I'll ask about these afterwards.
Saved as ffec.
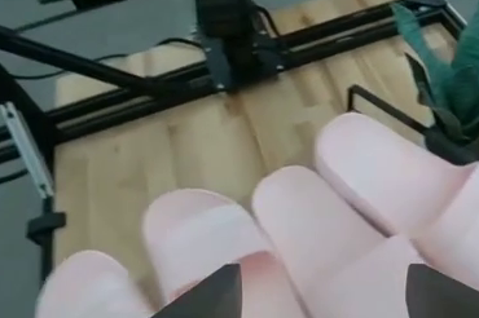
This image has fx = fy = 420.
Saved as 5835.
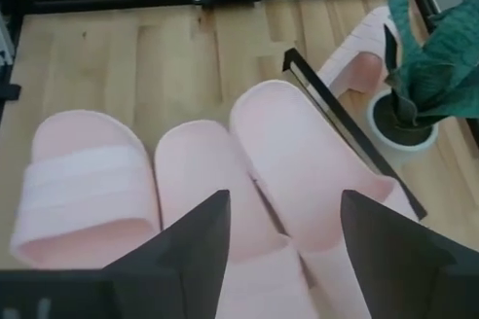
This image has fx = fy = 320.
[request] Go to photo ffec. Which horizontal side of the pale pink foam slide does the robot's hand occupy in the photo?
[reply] left
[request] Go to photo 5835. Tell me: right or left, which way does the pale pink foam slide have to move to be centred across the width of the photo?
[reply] right
